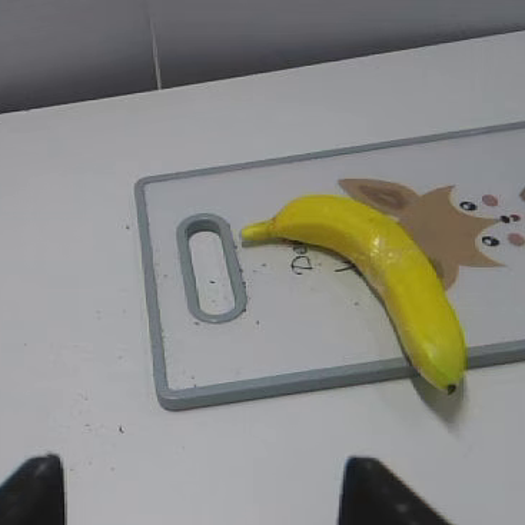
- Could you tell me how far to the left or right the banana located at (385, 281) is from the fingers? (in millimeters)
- 119 millimeters to the right
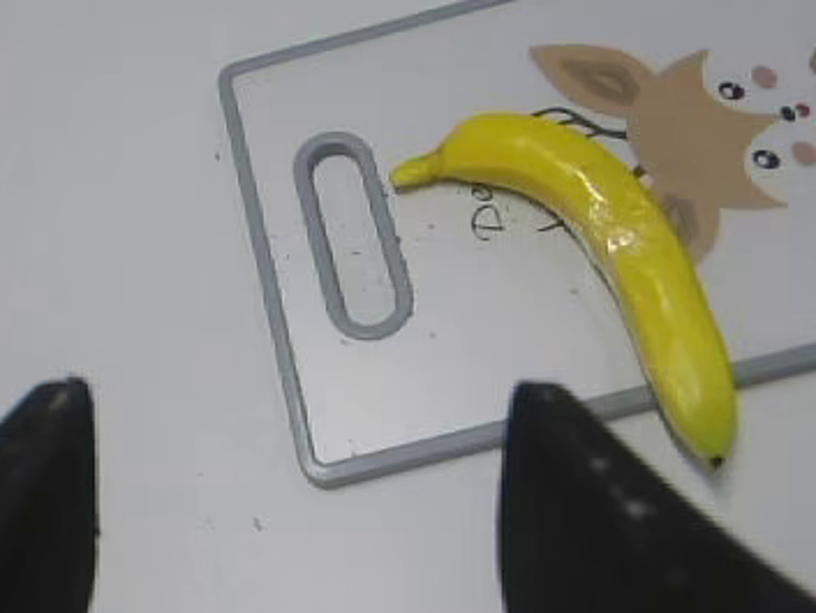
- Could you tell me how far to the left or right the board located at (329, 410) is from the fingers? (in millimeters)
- 19 millimeters to the right
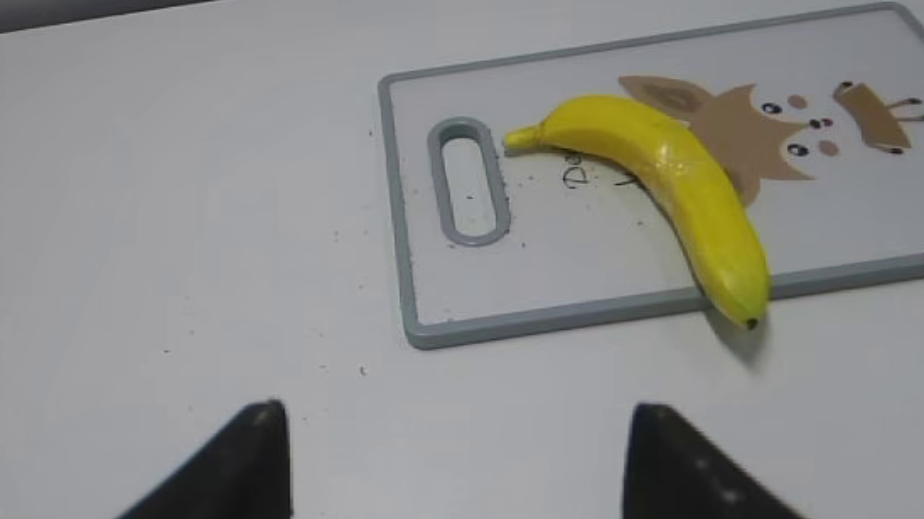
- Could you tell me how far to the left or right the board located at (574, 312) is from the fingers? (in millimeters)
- 63 millimeters to the right
